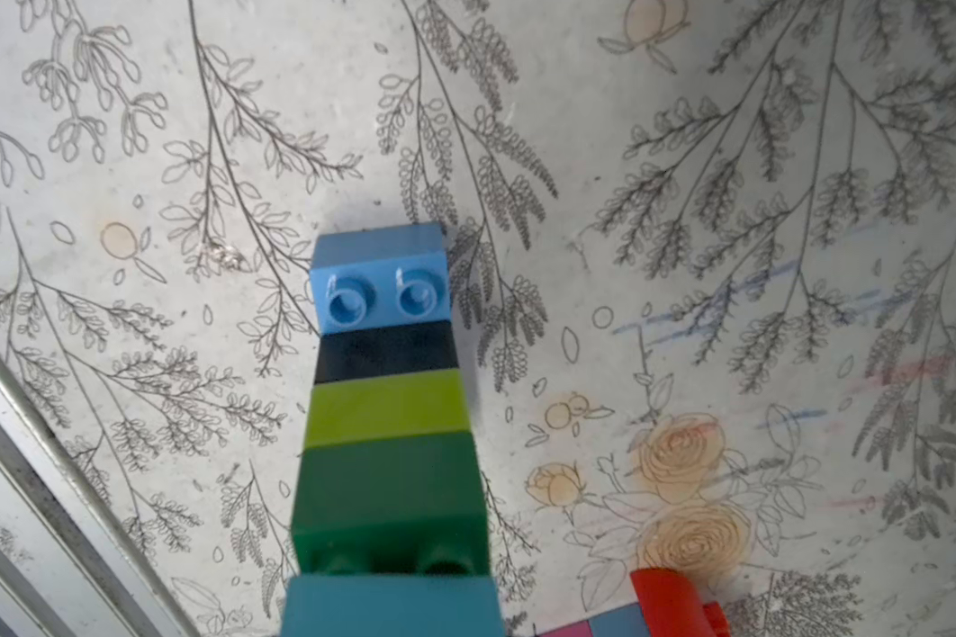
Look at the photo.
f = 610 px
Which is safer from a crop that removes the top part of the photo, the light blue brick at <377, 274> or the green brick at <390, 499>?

the green brick

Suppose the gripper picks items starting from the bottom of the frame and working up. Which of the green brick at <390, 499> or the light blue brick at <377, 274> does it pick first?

the green brick

